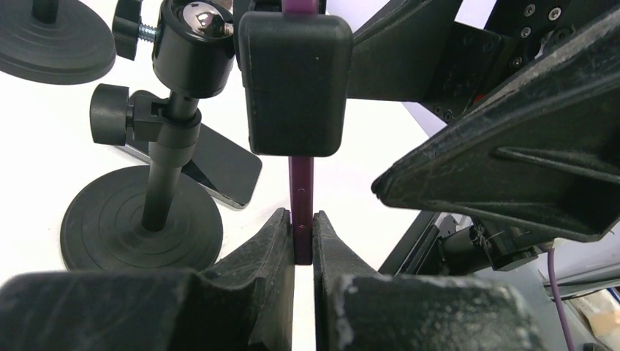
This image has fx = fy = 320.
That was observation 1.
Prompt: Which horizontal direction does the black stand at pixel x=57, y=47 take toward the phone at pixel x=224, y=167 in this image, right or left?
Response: right

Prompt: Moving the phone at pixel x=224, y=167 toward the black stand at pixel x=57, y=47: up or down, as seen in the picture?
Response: up

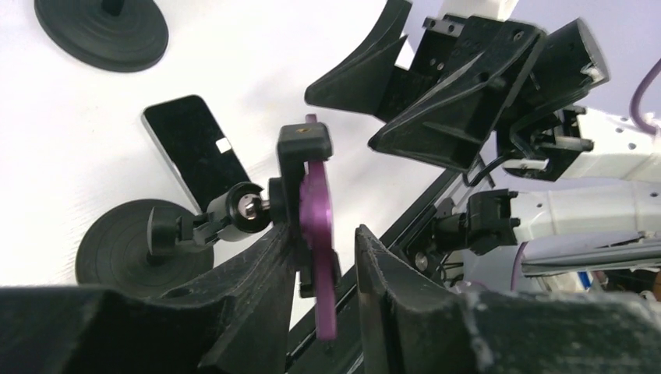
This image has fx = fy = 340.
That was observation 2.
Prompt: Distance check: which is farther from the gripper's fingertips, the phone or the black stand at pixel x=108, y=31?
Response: the black stand

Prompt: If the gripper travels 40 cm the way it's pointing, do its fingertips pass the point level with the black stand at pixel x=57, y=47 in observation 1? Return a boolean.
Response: true

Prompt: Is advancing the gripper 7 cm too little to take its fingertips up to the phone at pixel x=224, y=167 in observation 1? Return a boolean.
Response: true

